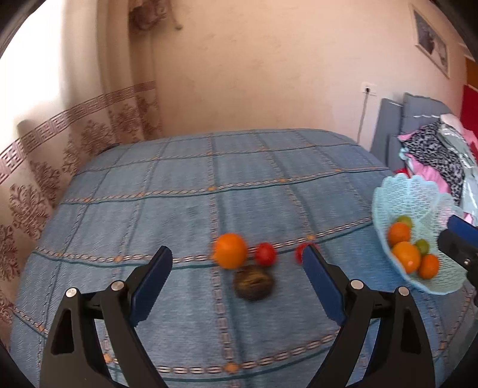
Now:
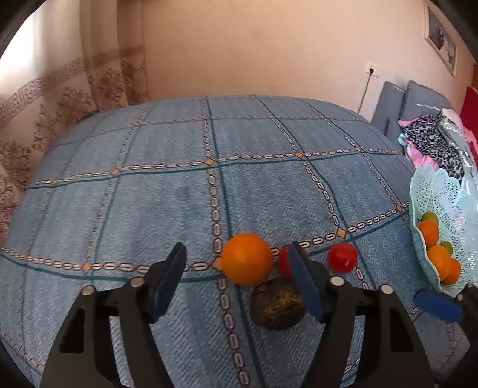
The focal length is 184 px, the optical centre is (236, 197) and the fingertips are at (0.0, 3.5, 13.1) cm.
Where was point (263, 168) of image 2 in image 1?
[252, 192]
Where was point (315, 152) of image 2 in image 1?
[297, 177]
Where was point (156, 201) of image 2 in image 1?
[172, 216]
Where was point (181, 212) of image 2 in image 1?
[190, 224]
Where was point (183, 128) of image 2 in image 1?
[192, 162]
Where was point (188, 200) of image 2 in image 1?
[195, 215]
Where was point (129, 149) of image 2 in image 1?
[150, 179]
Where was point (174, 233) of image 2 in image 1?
[185, 237]
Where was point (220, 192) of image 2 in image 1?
[218, 210]
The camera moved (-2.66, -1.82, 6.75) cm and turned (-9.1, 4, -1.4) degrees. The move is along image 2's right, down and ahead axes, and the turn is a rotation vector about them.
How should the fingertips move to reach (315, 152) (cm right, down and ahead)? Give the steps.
In image 1: (297, 177)
Lens distortion: too large to triangulate
Depth by eye: about 24.4 cm
Right of the camera: about 11.5 cm
Down from the camera: about -6.6 cm
From the fingertips = (right, down, depth) - fingertips = (11.5, -6.6, 24.4) - (0.0, 3.5, 13.1) = (11.5, -10.1, 11.3) cm
Would the fingertips close on that exact spot? no
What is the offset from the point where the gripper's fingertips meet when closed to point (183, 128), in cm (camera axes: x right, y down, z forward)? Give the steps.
In image 1: (192, 162)
Lens distortion: small
Without the rotation = (192, 162) rotated by (9.1, -4, 1.4) degrees = (177, 128)
Parallax in x = 177 - 183 = -6 px, too small to triangulate
Depth by eye: about 26.7 cm
Right of the camera: about -8.4 cm
Down from the camera: about -11.0 cm
From the fingertips = (right, down, depth) - fingertips = (-8.4, -11.0, 26.7) - (0.0, 3.5, 13.1) = (-8.4, -14.5, 13.6) cm
Would the fingertips close on that exact spot? no
